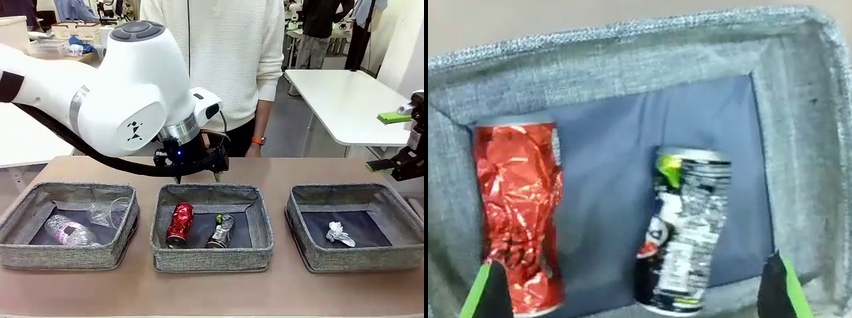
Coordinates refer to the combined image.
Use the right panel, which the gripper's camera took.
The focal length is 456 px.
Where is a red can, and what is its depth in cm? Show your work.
Pixel: (518, 215)
Endpoints: (514, 124), (531, 317)
Span in the image = √((531 - 514)² + (317 - 124)²) = 194 px
Real span ≈ 12.3 cm
Depth = focal length · real span / span in the image = 456 · 12.3 / 194 = 28.9 cm
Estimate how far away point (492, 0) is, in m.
0.314
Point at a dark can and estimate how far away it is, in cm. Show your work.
Pixel: (685, 228)
Endpoints: (666, 315), (699, 150)
Span in the image = √((699 - 666)² + (315 - 150)²) = 168 px
Real span ≈ 11.0 cm
Depth = focal length · real span / span in the image = 456 · 11.0 / 168 = 29.9 cm
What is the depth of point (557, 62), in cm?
30.1
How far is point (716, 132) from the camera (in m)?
0.331
